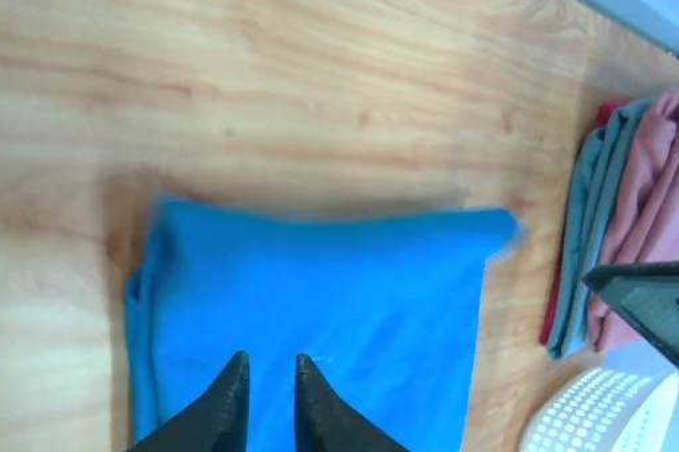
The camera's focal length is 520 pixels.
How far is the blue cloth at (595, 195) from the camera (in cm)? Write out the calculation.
Physical span ~ 22.6 cm
Opposite edges: (552, 355), (619, 109)
Span in the image = sqrt((619 - 552)**2 + (355 - 109)**2) = 255 px
Depth = focal length * physical span / span in the image = 520 * 22.6 / 255 = 46.1 cm
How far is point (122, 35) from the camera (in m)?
0.175
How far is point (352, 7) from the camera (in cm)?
23.6
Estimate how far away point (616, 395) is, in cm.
53.5
